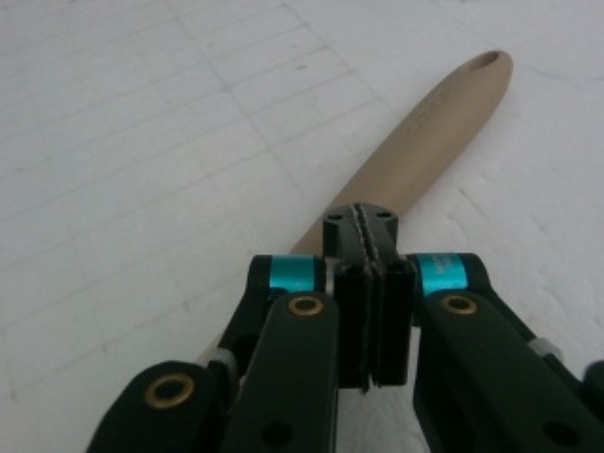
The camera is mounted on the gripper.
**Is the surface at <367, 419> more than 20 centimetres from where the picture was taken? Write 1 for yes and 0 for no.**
0

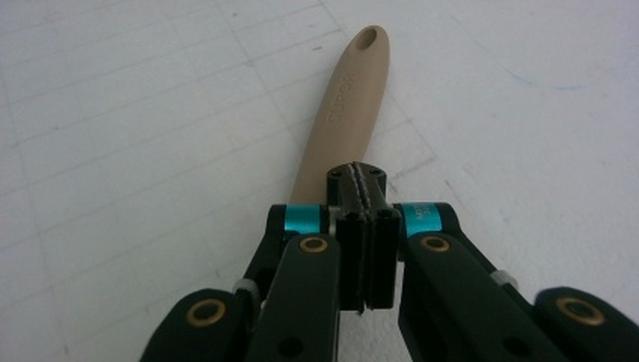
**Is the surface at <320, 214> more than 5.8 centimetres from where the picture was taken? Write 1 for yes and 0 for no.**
1

